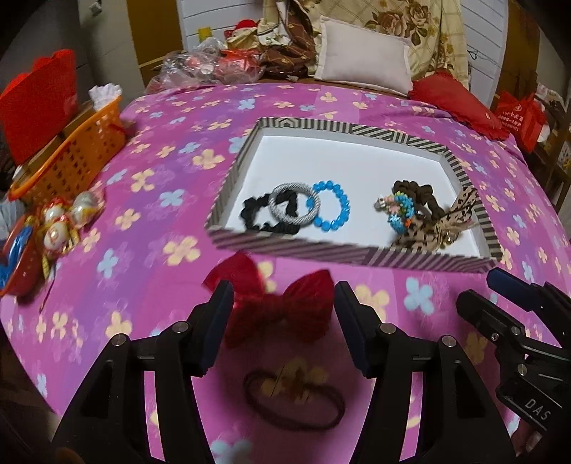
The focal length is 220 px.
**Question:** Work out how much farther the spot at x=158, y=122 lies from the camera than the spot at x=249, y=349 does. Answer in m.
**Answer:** 0.268 m

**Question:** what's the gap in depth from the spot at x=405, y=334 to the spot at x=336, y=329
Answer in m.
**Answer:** 0.099 m

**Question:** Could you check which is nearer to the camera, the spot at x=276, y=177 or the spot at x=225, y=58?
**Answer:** the spot at x=276, y=177

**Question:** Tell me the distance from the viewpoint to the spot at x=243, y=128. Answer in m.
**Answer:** 0.369 m

